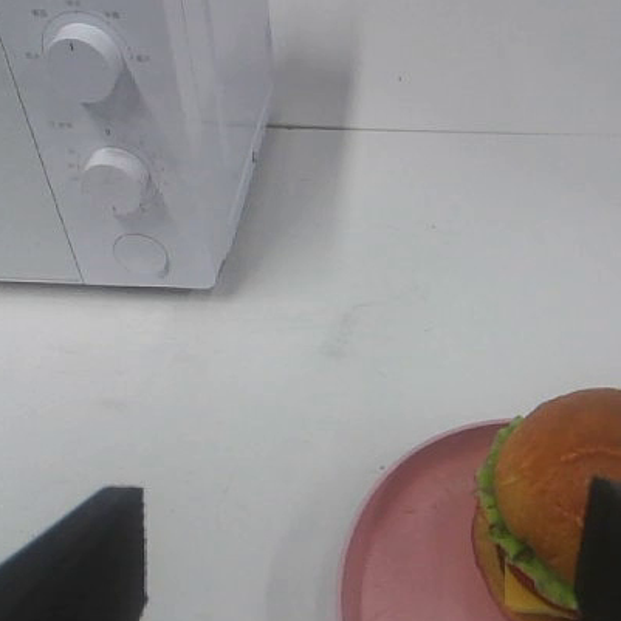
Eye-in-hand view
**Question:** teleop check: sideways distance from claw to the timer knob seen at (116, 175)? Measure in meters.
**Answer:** 0.137 left

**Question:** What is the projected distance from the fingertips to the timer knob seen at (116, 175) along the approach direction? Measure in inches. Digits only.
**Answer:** 14.3

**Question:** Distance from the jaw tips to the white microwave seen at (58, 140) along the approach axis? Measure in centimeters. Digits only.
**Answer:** 37.7

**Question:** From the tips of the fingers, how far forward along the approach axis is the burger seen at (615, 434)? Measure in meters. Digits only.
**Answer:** 0.196

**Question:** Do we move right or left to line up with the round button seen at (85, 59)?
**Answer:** left

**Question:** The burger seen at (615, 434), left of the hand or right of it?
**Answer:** right

